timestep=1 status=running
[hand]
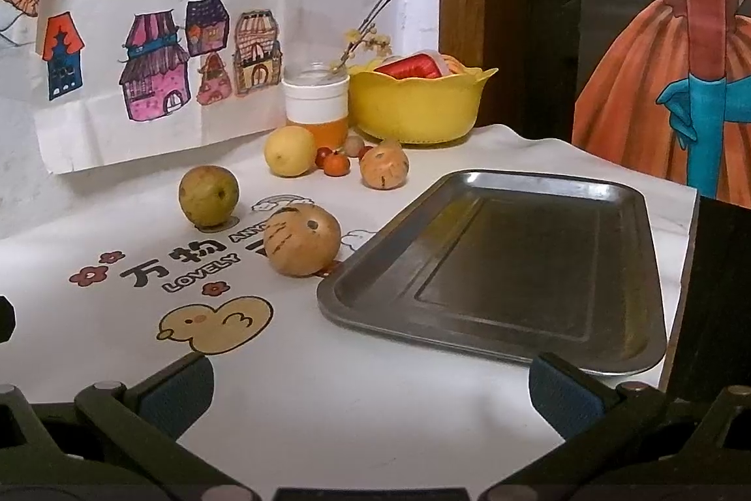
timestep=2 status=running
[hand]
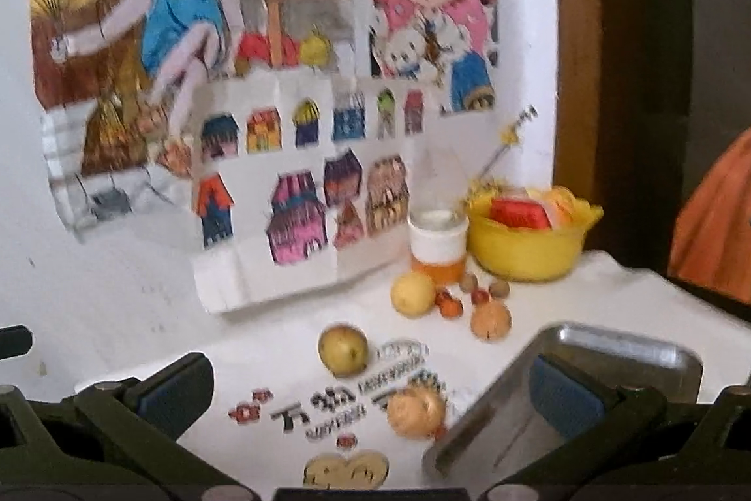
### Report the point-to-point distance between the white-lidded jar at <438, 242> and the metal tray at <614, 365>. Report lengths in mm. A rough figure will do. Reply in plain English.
The estimated distance from the metal tray at <614, 365> to the white-lidded jar at <438, 242> is 281 mm.

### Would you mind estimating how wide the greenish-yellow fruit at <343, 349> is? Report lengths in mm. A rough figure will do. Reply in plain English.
The estimated width of the greenish-yellow fruit at <343, 349> is 52 mm.

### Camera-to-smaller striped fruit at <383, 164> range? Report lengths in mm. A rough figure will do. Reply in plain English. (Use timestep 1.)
Along the camera's viewing axis, the smaller striped fruit at <383, 164> is 473 mm out.

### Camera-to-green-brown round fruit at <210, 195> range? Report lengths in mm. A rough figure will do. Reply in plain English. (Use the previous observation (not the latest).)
The green-brown round fruit at <210, 195> is at a depth of 375 mm.

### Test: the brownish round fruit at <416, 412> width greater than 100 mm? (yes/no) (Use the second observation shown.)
no

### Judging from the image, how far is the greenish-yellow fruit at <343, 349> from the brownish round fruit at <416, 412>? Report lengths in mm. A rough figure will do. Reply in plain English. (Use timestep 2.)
The 3D distance between the greenish-yellow fruit at <343, 349> and the brownish round fruit at <416, 412> comes to 113 mm.

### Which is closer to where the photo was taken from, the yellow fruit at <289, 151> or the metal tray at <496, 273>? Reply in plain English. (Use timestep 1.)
Looking at the yellow fruit at <289, 151> and the metal tray at <496, 273>, what sits nearer the lens is the metal tray.

